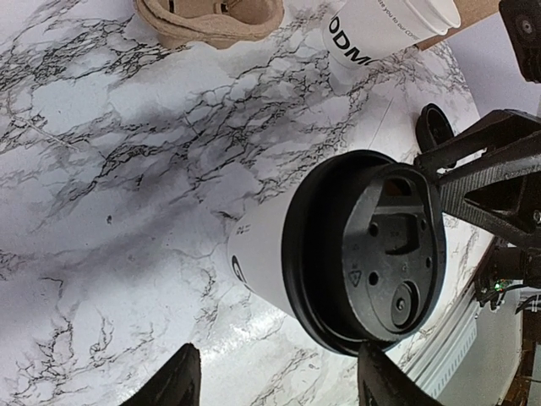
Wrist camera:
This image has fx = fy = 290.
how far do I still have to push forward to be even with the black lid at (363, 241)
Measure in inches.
0.6 inches
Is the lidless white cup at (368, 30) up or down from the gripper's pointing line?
Up
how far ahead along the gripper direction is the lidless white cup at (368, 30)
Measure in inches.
8.0 inches
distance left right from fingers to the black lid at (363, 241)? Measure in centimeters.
2.8 centimeters right
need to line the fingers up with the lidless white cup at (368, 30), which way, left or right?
Right
